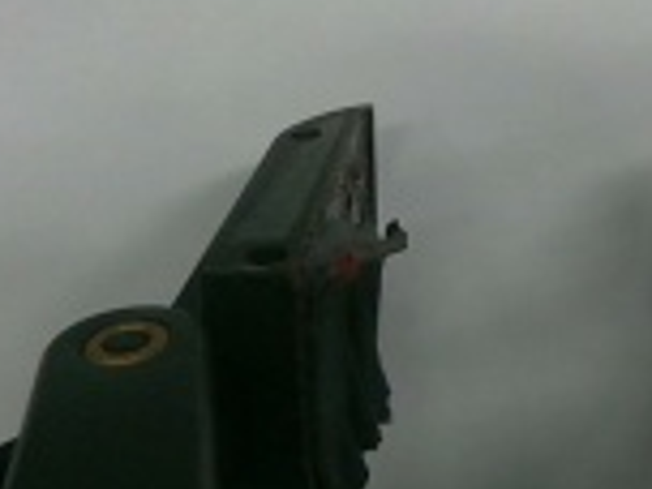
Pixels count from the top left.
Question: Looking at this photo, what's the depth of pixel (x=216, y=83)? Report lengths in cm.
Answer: about 13.6cm

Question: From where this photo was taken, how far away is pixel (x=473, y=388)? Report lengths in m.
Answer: about 0.131m

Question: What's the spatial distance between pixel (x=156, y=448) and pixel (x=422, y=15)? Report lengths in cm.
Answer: about 8.9cm

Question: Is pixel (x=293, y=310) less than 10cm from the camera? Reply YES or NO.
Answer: YES

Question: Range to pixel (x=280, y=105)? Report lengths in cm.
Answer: about 13.4cm

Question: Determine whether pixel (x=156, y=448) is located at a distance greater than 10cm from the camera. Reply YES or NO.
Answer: NO

